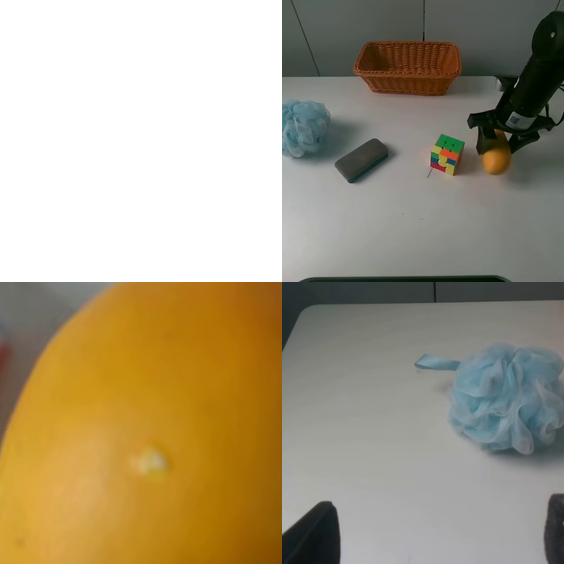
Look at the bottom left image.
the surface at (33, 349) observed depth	0.161 m.
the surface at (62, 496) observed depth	0.078 m.
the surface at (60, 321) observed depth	0.157 m.
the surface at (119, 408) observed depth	0.076 m.
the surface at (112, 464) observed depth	0.075 m.
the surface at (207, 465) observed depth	0.073 m.
